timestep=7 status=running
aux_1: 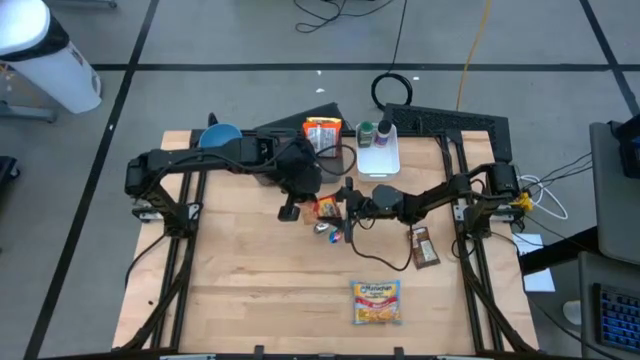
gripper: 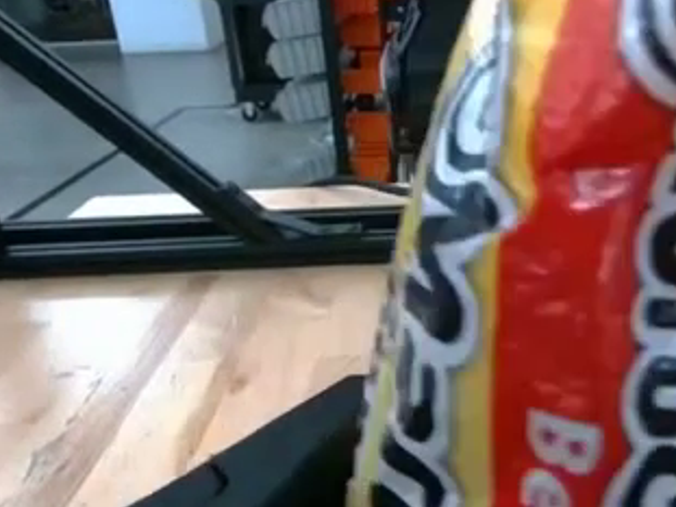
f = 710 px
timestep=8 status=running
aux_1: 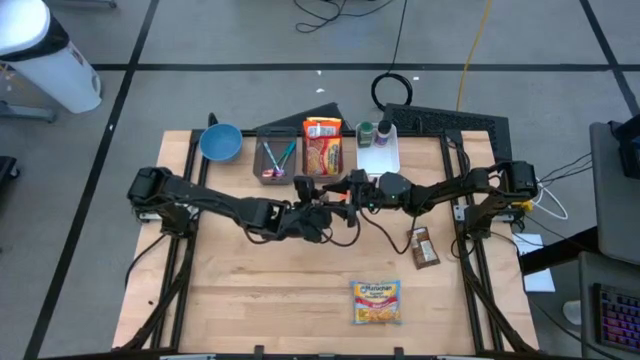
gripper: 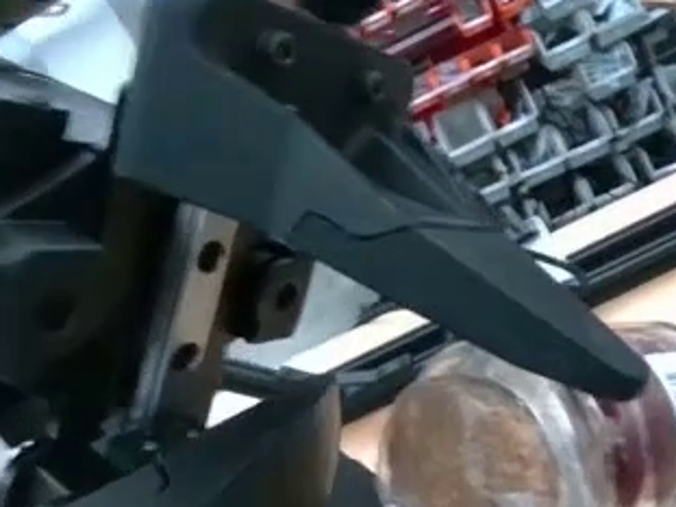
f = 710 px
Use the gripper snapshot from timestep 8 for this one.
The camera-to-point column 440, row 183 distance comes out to 128 millimeters.
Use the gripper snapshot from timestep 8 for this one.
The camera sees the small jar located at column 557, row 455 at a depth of 86 millimeters.
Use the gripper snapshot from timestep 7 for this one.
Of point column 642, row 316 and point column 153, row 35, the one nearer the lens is point column 642, row 316.
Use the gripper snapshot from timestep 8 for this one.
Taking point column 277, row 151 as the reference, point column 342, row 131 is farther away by 24 millimeters.
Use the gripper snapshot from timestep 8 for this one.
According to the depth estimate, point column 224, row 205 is 106 millimeters from the camera.
